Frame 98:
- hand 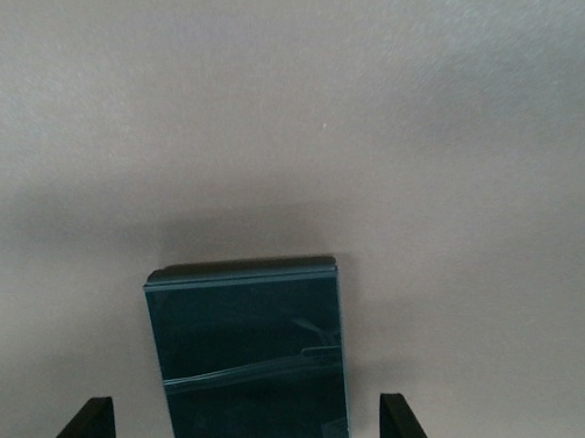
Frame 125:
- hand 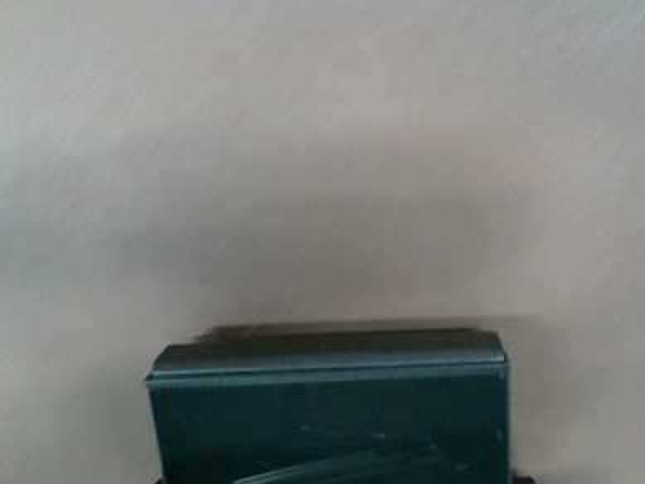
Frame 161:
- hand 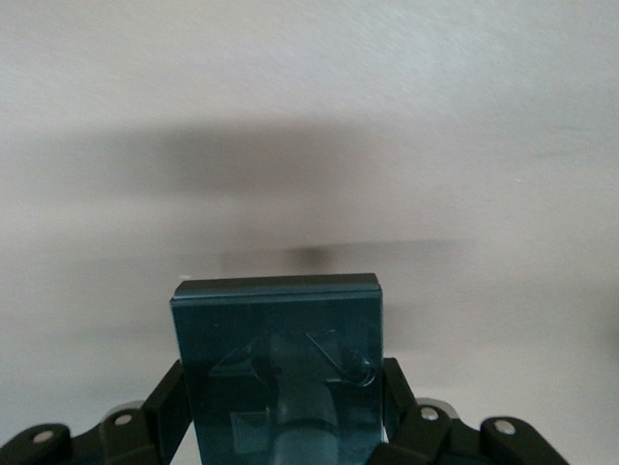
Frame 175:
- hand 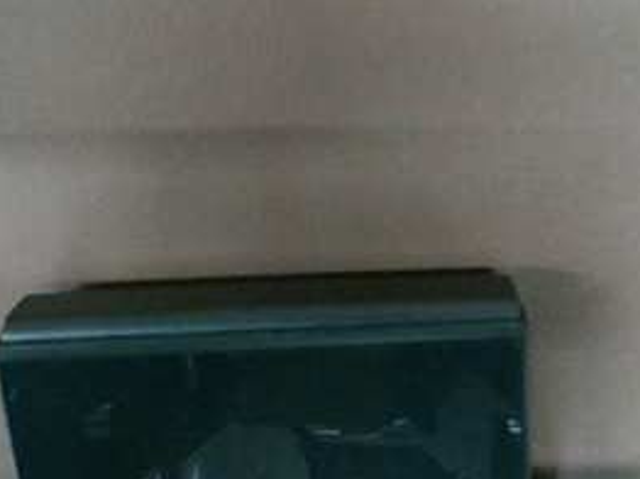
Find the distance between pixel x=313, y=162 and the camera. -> 13.2 cm.
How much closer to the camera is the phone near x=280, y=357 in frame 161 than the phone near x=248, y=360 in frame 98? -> 3.6 cm.
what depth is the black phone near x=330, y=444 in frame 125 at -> 12.2 cm.
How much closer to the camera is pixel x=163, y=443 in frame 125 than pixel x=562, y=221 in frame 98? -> 3.7 cm.
